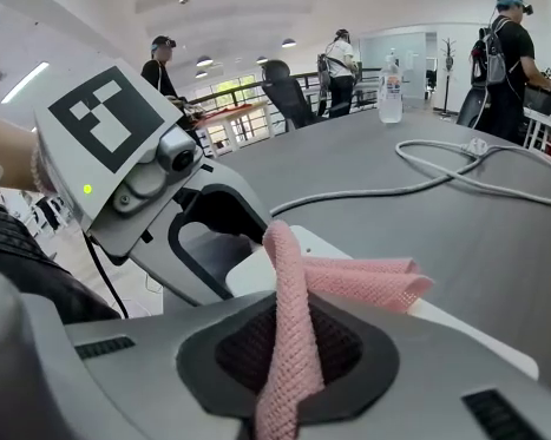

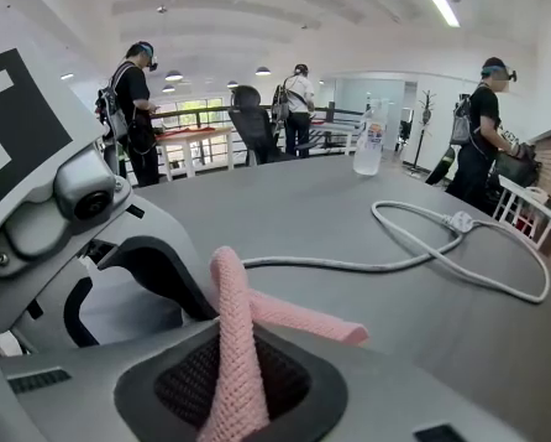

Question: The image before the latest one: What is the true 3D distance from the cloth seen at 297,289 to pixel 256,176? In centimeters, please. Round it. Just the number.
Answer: 28

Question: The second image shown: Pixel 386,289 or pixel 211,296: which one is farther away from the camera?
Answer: pixel 386,289

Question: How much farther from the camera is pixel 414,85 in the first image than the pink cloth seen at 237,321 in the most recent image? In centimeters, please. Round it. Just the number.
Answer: 296

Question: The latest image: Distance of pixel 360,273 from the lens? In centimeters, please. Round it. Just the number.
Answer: 20

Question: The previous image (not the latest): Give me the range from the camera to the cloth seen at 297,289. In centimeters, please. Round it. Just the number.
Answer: 9

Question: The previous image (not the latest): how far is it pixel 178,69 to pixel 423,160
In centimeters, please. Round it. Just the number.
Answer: 573

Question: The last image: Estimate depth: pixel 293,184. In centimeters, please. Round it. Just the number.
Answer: 41

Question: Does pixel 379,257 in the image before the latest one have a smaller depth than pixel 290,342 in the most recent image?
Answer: no

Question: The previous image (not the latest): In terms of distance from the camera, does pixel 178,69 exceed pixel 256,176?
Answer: yes

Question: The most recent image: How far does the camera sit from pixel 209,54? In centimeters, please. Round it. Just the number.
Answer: 350

